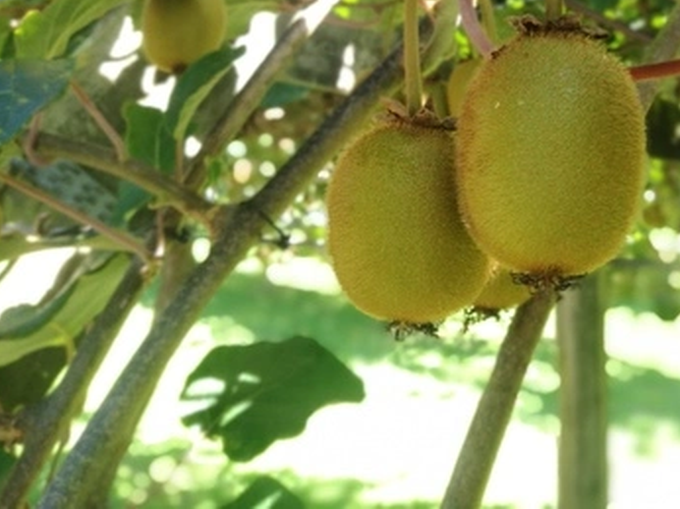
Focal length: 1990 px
the kiwifruit seen at 551,154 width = 0.052 meters.
the fruit stem seen at 413,18 ↔ the kiwifruit seen at 551,154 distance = 0.079 meters.
the fruit stem seen at 413,18 depth from viewpoint = 0.598 meters.
the kiwifruit seen at 551,154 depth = 0.543 meters.
